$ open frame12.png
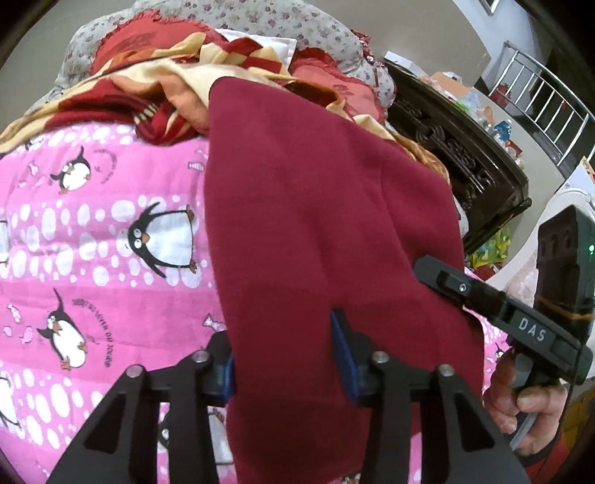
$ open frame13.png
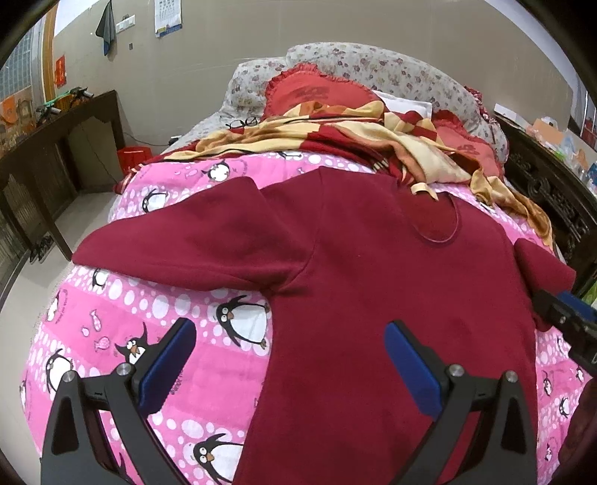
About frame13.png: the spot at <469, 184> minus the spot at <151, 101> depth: -642 mm
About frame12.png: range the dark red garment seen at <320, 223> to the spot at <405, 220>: 73 mm
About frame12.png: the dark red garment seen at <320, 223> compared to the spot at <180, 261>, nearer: the dark red garment seen at <320, 223>
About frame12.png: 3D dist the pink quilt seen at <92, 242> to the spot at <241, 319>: 132 mm
